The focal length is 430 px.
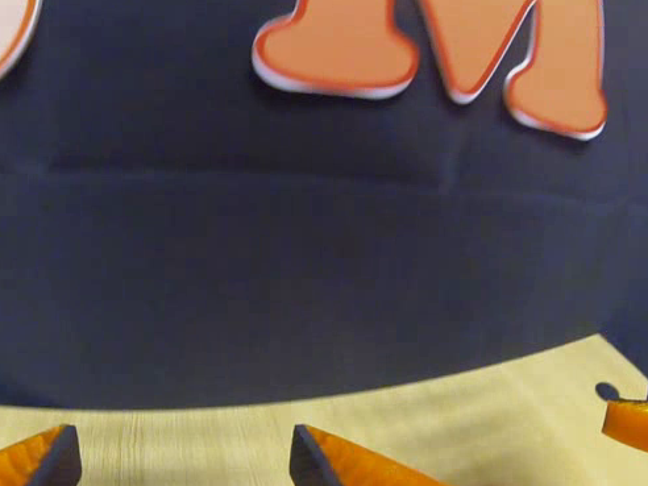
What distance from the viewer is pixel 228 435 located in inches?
16.81

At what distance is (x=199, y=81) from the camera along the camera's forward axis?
261 millimetres

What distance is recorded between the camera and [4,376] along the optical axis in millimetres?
341

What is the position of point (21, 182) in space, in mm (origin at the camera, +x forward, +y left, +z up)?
(258, 226, 57)

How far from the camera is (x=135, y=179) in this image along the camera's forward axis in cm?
28.5

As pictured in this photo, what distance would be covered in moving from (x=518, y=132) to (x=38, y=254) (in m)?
0.463

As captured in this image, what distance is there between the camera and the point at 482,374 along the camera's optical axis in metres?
0.593

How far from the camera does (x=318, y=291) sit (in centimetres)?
39.3

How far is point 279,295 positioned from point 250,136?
6.53 inches

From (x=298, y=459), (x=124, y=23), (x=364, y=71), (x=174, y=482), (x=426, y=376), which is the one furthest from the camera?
(x=426, y=376)

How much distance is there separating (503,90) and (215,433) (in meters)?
0.502

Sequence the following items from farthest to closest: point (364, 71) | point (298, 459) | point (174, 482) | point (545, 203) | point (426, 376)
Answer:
point (426, 376) > point (545, 203) > point (174, 482) > point (364, 71) > point (298, 459)

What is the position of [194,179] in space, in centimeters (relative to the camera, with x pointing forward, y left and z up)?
(29.9, 9.4, 5.4)

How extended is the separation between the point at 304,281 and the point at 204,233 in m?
0.108

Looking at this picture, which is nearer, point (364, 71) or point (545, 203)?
point (364, 71)

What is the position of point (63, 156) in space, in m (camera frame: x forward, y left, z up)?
(0.259, 0.185, 0.076)

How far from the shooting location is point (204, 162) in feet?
0.966

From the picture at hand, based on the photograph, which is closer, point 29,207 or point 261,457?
point 29,207

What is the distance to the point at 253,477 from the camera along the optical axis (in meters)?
0.379

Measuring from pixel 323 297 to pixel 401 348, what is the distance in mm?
150

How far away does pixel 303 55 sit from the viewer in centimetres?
26.7

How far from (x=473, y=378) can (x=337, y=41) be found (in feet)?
1.769

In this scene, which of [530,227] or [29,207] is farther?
[530,227]
